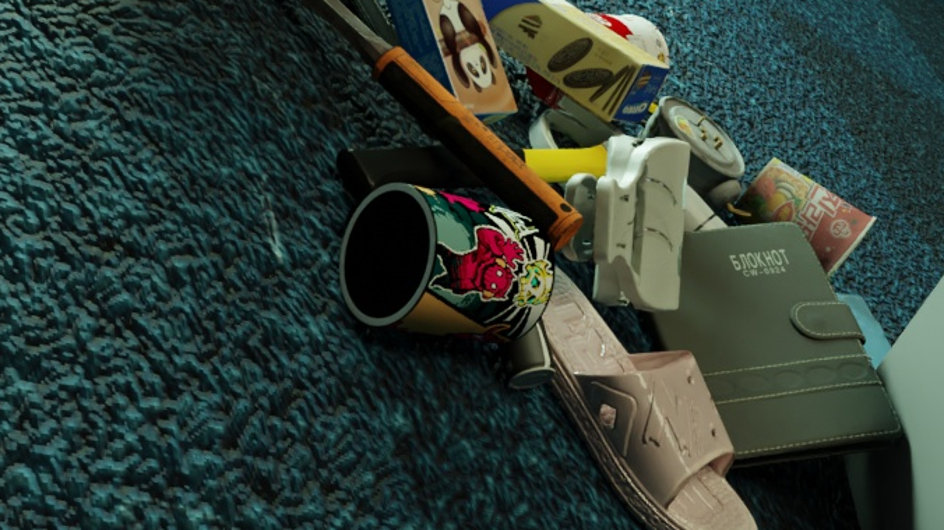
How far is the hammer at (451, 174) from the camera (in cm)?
93.1
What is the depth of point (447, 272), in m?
0.725
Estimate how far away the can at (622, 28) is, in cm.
114.3
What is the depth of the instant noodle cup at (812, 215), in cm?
121.9
